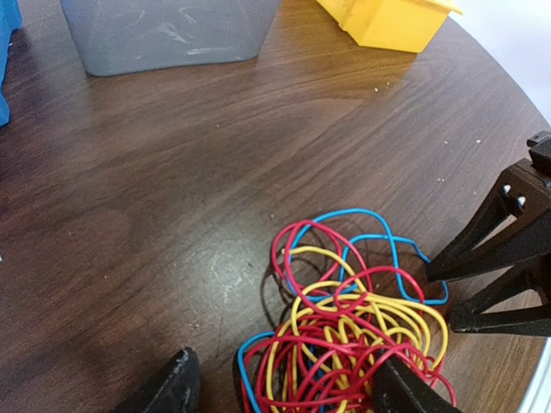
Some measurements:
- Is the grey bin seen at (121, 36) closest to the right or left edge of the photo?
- left
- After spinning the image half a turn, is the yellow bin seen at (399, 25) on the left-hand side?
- yes
